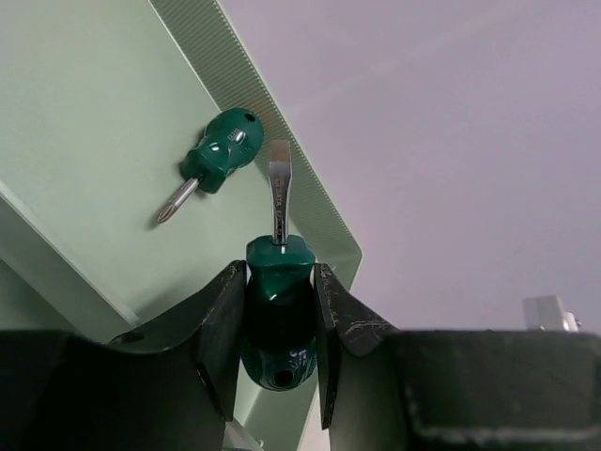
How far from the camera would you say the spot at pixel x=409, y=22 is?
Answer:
around 41.6 centimeters
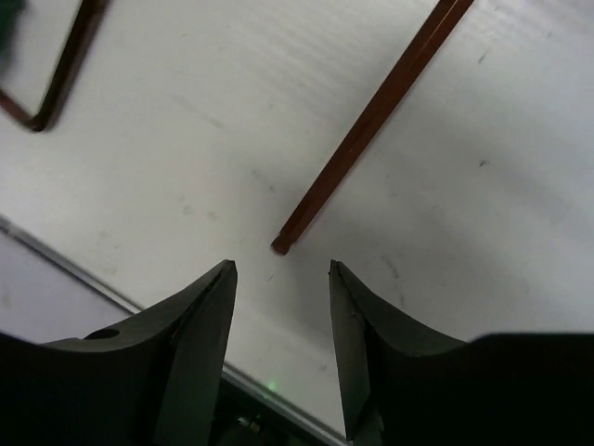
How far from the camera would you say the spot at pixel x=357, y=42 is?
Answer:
around 14.6 centimeters
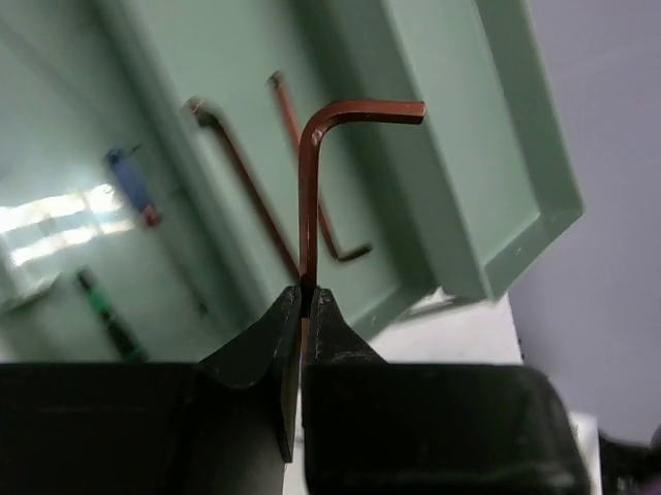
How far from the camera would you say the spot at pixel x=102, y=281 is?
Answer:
around 35.1 centimeters
